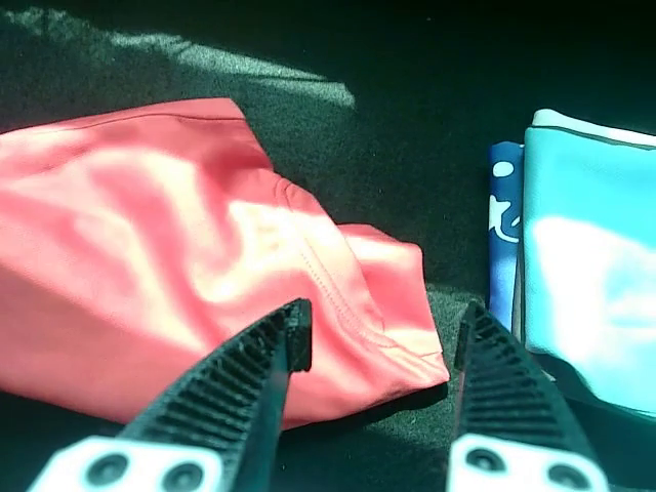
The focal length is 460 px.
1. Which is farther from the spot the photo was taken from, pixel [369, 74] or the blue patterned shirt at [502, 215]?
The more distant is pixel [369, 74].
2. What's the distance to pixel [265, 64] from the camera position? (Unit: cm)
Around 32.2 cm.
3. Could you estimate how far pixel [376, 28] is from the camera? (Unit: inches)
Looks like 12.8 in.
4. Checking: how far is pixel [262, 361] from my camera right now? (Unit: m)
I'd say 0.107 m.
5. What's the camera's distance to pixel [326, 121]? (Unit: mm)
It's about 313 mm away.
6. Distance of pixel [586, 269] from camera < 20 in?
yes
